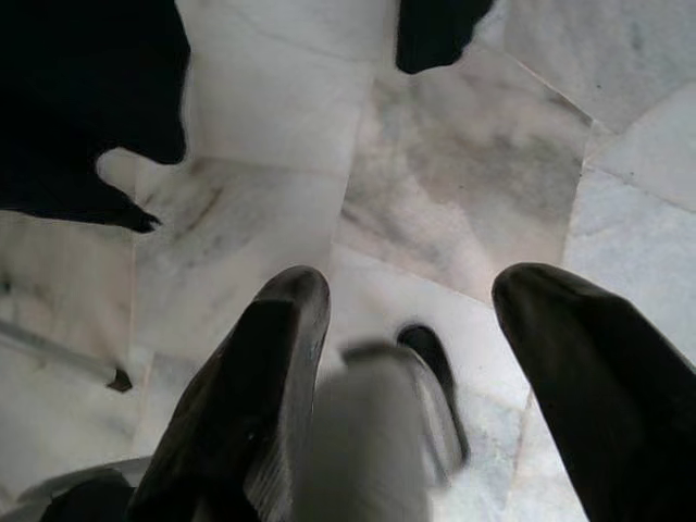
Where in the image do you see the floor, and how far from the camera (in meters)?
(434, 207), 0.616 meters

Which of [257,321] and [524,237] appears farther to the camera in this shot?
[524,237]

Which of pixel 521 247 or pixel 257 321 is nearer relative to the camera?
pixel 257 321

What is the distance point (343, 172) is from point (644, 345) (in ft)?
1.955

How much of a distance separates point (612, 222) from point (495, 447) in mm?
338

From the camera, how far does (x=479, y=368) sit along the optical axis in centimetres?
59.2

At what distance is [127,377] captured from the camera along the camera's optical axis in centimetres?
68.0

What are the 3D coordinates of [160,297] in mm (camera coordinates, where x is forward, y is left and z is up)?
(681, 296, -68)

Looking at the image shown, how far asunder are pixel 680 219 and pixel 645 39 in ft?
0.807

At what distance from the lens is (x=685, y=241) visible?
56.5cm

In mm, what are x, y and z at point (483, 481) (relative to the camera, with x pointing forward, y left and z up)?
(584, -179, -305)

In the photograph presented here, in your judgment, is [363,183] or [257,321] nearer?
[257,321]

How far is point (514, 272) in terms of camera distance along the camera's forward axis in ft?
0.319

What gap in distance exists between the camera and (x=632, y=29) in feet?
1.940

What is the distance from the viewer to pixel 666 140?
0.576 m

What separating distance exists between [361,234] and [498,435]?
1.085 feet

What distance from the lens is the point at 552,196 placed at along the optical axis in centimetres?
59.1

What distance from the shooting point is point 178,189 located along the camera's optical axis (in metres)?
0.689
